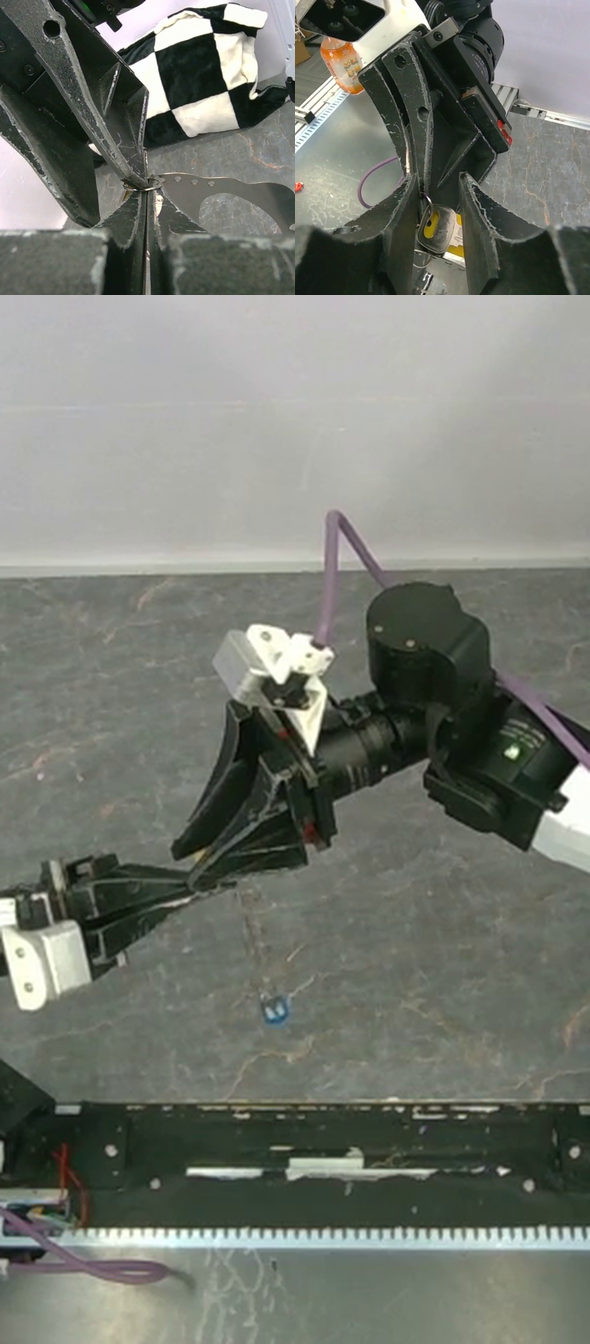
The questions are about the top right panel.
Q1. Checking: how far is the key @ (431, 225) from my camera right now?
A1. 15.0 cm

Q2. What's the horizontal offset of the key @ (431, 225) from the tool tip in this view?
A2. 0.4 cm left

